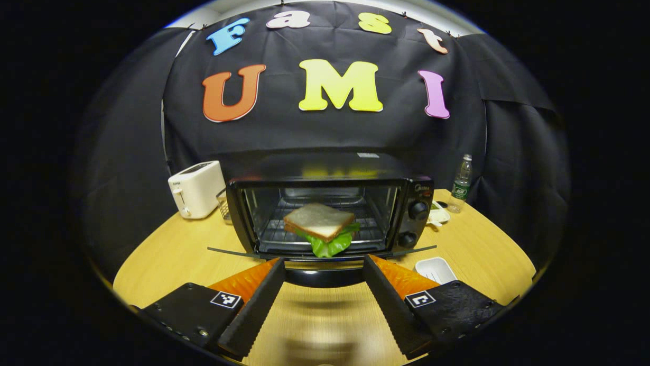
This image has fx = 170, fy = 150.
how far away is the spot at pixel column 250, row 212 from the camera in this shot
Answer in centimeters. around 24.5 cm
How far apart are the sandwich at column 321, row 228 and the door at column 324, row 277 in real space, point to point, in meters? around 0.138 m
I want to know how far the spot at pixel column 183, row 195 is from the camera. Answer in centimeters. around 34.2 cm
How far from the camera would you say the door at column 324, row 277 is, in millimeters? around 130 mm
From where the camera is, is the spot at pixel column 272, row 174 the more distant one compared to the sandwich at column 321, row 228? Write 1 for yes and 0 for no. 0
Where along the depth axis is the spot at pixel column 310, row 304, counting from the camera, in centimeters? around 18.9 cm
